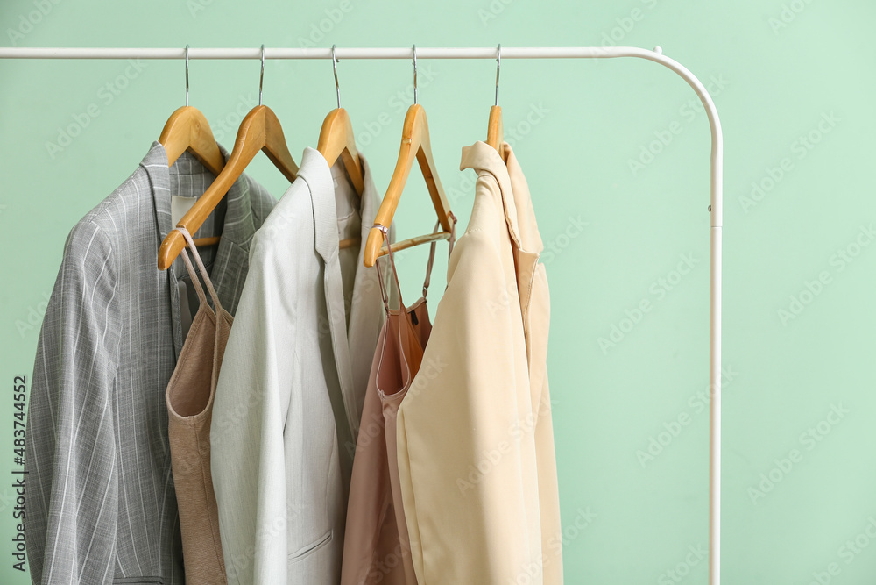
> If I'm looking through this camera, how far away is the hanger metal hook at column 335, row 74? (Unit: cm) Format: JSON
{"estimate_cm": 95.3}
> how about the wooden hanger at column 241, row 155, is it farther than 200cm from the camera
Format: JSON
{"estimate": false}
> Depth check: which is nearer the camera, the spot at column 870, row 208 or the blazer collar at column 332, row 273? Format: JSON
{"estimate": "blazer collar at column 332, row 273"}
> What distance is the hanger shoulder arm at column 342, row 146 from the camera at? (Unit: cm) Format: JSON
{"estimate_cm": 96.5}
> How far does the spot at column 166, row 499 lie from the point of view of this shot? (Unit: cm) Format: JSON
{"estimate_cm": 89.6}
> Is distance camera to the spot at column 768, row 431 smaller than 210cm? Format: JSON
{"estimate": true}
